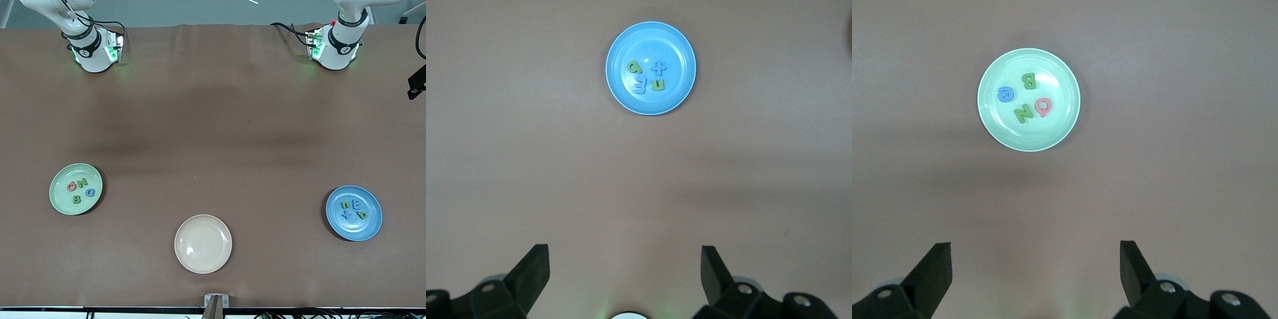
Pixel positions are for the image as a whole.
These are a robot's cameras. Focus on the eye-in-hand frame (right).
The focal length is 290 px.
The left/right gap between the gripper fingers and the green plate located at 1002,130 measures 91 millimeters to the left.
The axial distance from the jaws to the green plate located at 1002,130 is 421 millimeters.
